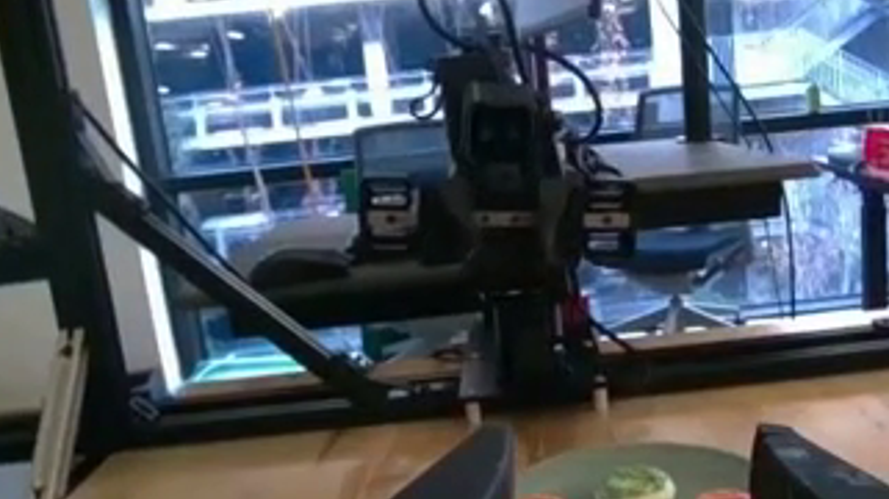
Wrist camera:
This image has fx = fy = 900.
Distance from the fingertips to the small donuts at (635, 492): 44.6 cm.
